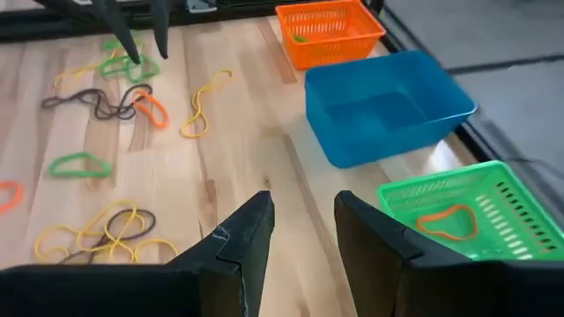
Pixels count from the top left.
Going by the photo, to move the green basket at (x=520, y=233) to where the blue basket at (x=389, y=104) is, would you go right or left?
=> left
If you use the orange basket at (x=331, y=30) as a reference, is the green basket at (x=520, y=233) on the left or the right in the photo?
=> right
Is the blue basket at (x=389, y=104) too wide for a 10 cm grip? True or false?
=> true
Okay, so there's the green basket at (x=520, y=233). Is the orange basket at (x=331, y=30) closer to the camera than that, or farther?
=> farther
On the screen, which way vertically is the blue basket at (x=389, y=104) from the orange basket at (x=331, y=30)? Up or down?
=> down
The direction from the blue basket at (x=389, y=104) to the green basket at (x=520, y=233) in the image: down or up?
=> down
Does the green basket at (x=520, y=233) have to move farther from or closer to the camera to get to the blue basket at (x=389, y=104)?
=> farther
